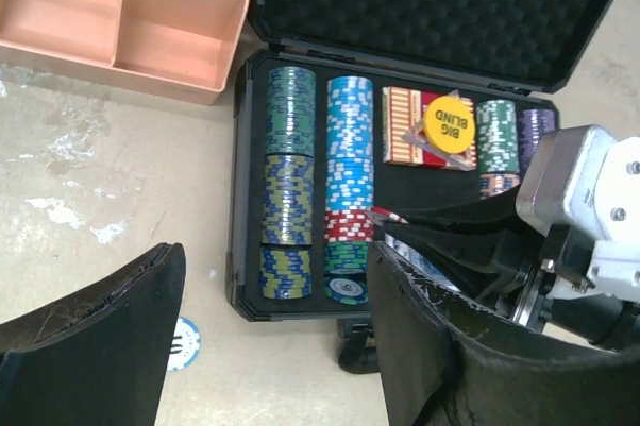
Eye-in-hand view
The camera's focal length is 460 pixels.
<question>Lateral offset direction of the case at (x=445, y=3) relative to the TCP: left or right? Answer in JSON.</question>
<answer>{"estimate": "right"}</answer>
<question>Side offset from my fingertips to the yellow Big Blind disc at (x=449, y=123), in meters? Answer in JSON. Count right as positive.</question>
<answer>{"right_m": 0.136}</answer>
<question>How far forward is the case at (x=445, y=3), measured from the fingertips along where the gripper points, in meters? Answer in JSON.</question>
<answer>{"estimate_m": 0.303}</answer>
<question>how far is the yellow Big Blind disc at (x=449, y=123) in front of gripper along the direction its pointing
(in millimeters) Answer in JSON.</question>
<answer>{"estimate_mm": 211}</answer>
